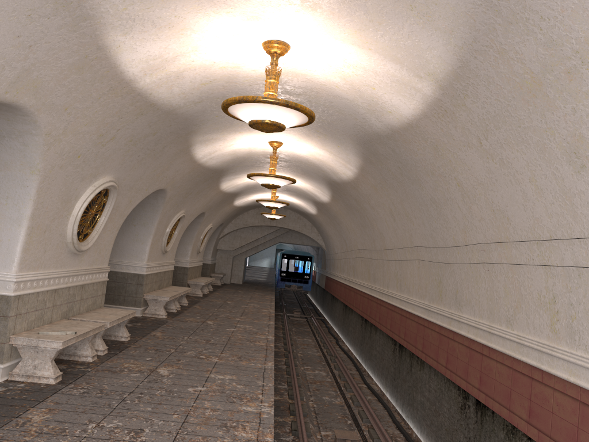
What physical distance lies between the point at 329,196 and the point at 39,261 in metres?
9.22

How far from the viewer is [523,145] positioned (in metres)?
4.42

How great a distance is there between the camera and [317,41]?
5227 mm

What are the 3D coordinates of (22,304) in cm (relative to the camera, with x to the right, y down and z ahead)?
(-327, 100, 612)

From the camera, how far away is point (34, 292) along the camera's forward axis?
250 inches

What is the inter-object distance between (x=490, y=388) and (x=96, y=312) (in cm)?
604

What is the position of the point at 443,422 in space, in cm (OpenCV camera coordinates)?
(219, 296, 752)

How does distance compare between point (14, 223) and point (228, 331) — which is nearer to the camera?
point (14, 223)

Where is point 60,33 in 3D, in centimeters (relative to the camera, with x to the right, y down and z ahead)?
(-190, -153, 416)

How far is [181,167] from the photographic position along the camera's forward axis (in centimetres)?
1018

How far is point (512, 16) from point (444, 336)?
522 cm

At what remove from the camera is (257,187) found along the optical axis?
17183mm

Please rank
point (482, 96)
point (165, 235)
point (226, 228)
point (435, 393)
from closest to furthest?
point (482, 96)
point (435, 393)
point (165, 235)
point (226, 228)

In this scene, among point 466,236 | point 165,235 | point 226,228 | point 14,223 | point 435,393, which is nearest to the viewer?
point 14,223

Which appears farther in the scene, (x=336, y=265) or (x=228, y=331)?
(x=336, y=265)

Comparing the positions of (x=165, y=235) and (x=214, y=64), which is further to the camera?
(x=165, y=235)

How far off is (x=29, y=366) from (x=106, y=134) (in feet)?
9.58

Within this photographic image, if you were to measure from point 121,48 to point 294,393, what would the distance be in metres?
7.45

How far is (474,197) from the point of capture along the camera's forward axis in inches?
232

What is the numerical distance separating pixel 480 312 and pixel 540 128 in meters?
3.00

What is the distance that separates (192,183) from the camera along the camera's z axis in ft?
39.7

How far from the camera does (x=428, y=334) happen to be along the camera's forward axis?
8324 millimetres

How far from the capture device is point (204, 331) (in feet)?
35.0
